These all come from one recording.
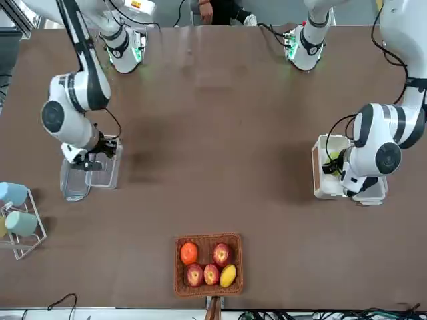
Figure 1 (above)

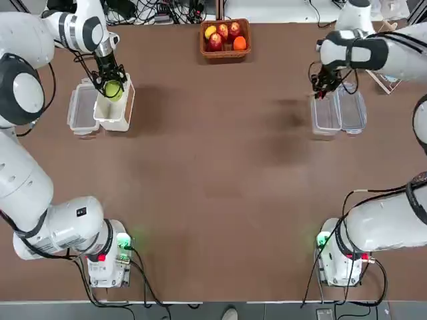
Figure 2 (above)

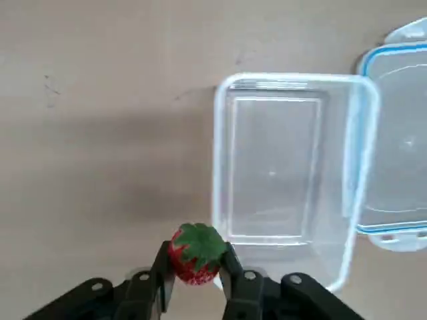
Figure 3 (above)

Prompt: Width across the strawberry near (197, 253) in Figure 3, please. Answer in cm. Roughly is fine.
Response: 3 cm

